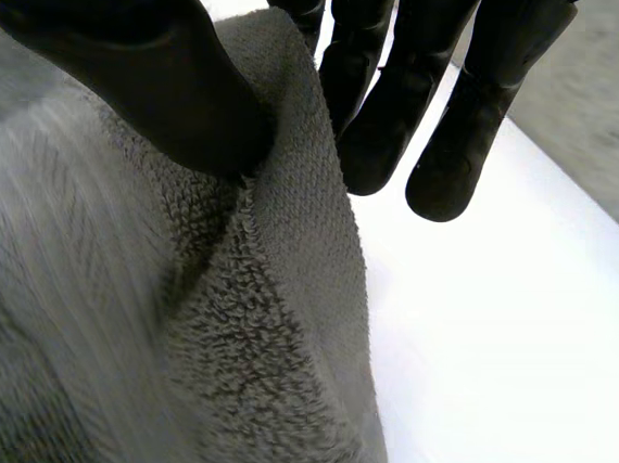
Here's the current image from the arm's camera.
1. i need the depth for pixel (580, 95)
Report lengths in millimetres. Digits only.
589
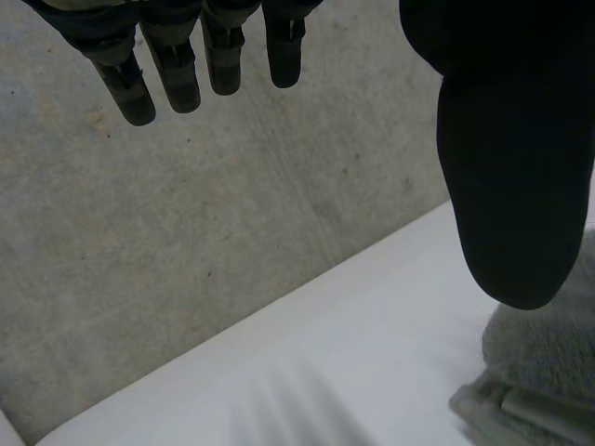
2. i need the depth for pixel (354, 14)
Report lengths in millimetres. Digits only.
688
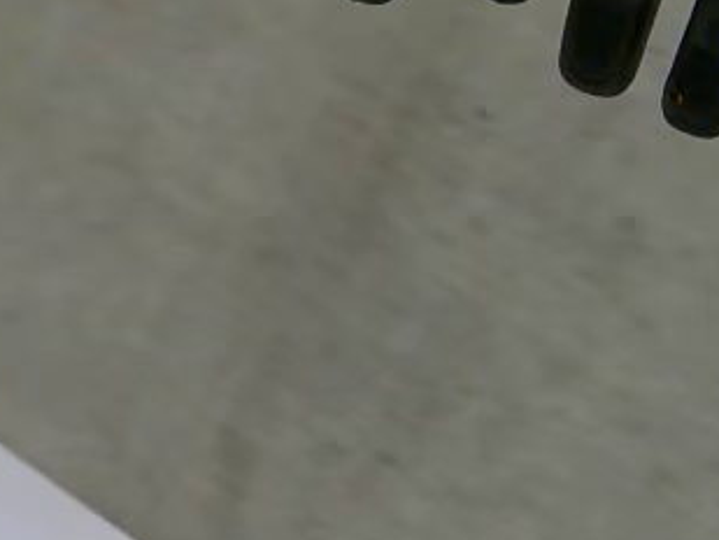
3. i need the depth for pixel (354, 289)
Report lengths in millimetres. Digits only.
698
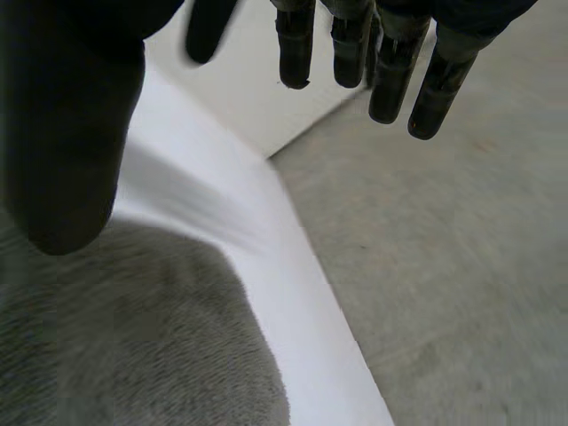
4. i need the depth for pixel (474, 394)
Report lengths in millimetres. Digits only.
550
